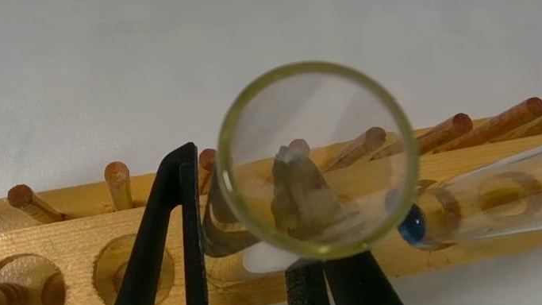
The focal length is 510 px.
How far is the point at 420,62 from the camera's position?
28.1 cm

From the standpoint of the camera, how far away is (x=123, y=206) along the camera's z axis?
171mm

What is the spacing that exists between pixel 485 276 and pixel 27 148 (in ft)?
0.740

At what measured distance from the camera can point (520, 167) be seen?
0.172 metres

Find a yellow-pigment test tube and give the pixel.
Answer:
(319, 158)

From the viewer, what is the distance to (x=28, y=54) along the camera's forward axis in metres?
0.237

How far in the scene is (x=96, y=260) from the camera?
0.444 ft

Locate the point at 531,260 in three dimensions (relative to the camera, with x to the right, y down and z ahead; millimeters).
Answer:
(125, 53, 267)

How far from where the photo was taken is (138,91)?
0.244 metres

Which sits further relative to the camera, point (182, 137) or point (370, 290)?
point (182, 137)

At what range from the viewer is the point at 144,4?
258 mm

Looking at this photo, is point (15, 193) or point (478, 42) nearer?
point (15, 193)

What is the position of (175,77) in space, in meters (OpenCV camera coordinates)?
(-0.047, -0.037, 0.250)

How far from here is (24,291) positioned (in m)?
0.191

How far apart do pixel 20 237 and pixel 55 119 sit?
0.369ft

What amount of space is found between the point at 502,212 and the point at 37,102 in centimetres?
19.6

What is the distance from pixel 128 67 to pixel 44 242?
0.434ft

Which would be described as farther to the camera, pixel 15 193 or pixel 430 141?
pixel 430 141
